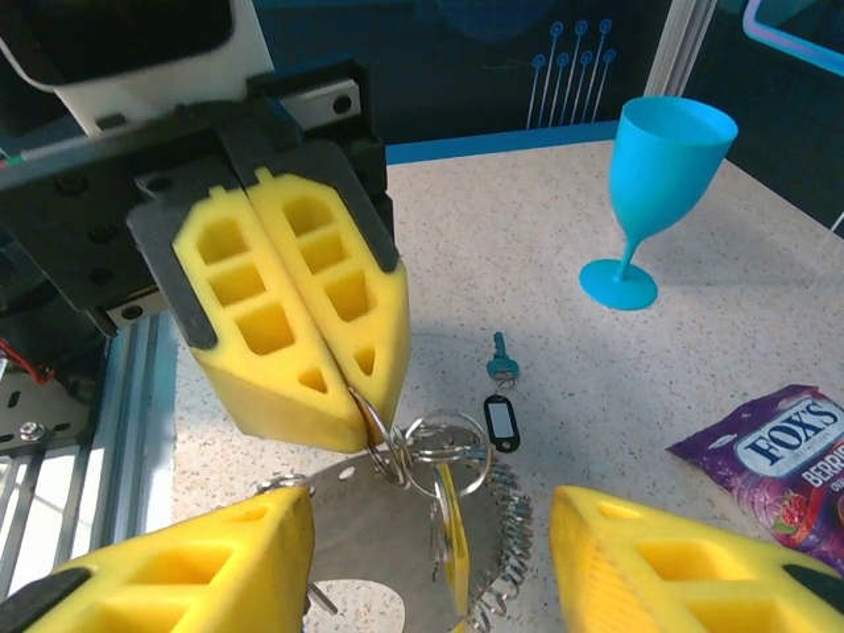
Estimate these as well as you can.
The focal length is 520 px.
<question>in this photo, which way does the black tag @ (500, 401) have to slide to end up at the blue goblet @ (653, 197): right or left?</question>
<answer>Right.</answer>
<question>So in this shot, is the blue goblet @ (653, 197) right or left of the perforated metal plate @ (356, 526)?</question>
<answer>Right.</answer>
<question>The black tag @ (500, 401) stays where it is. Does the blue goblet @ (653, 197) need to move up or down in the image to get there?</question>
<answer>Down.</answer>
